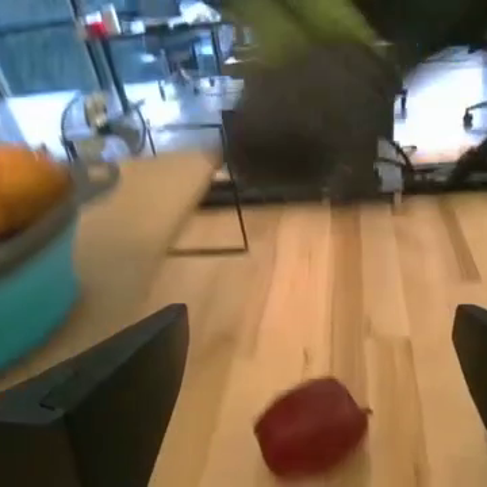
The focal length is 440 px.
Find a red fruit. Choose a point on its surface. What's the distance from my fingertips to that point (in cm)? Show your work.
Where the fingertips would meet: at (330, 324), depth ≈ 11.0 cm
Red fruit: at (311, 425), depth ≈ 31.1 cm
Forward = object depth - fingertip depth = 31.1 - 11.0 = 20.1 cm
Right of the fingertips ≈ 0.6 cm
Down from the fingertips ≈ 10.7 cm
Total distance = √(forward² + right² + down²) = √(20.1² + 0.6² + 10.7²) = 22.8 cm
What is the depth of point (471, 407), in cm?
36.2
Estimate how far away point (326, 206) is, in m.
0.678
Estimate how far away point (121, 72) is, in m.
3.945
